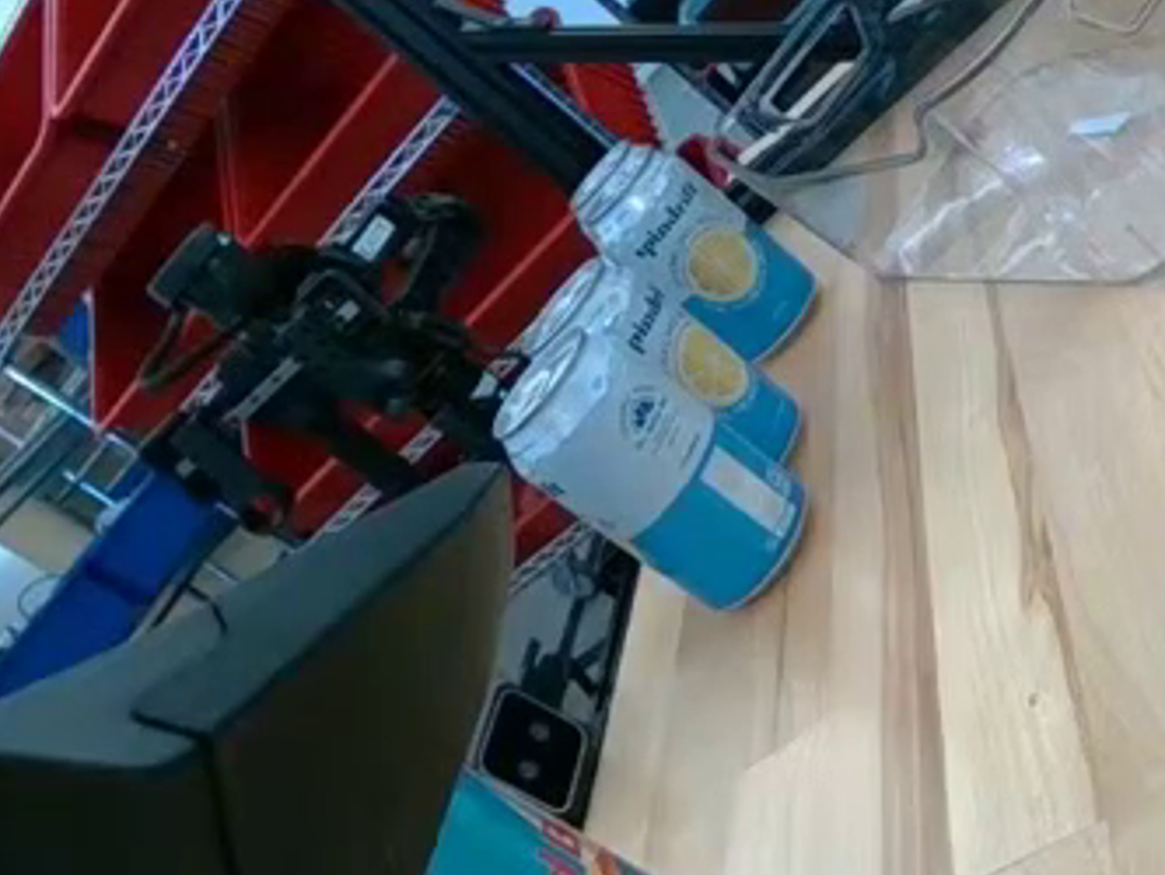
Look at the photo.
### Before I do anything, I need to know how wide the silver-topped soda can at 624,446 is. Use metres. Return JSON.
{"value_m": 0.063}

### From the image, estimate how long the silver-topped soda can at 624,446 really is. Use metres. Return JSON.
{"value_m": 0.126}

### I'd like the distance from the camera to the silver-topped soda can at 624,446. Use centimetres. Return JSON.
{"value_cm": 42.8}

